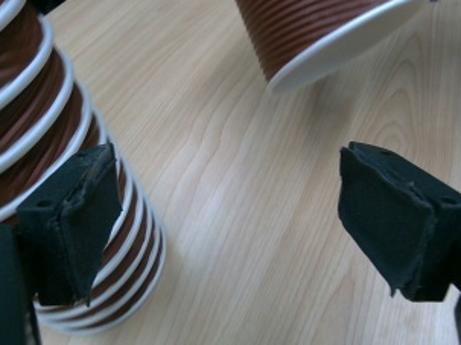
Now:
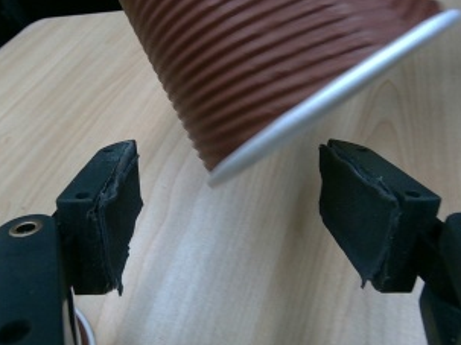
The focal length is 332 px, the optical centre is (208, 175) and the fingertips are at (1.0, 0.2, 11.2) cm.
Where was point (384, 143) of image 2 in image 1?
[398, 106]
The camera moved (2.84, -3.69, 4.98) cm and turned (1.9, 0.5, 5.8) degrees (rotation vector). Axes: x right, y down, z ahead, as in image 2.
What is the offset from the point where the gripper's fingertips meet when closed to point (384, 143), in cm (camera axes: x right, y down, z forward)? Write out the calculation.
In image 1: (398, 106)
Lens distortion: small
Without the rotation = (398, 106) rotated by (-1.9, -0.5, -5.8) degrees = (386, 99)
Shift in y = 99 - 143 = -44 px
Pixels from centre = 99 - 175 = -76 px
Depth = (focal length * move down - pixels from centre * move ahead) / shift = (332 * (-3.69) - (-76) * 4.98) / (-44) = (-1225.08 - (-378.48)) / (-44) = -846.6 / (-44) = 19.2 cm
Right of the camera = (x - centre x) * depth / focal length = (384 - 208) * 19.2 / 332 = 10.2 cm
Down from the camera = (y - centre y) * depth / focal length = (143 - 175) * 19.2 / 332 = -1.9 cm
Offset = (right, down, depth) - fingertips = (10.2, -1.9, 19.2) - (1.0, 0.2, 11.2) = (9.2, -2.1, 8.0) cm
If I closed now, would that point be between the fingertips? no
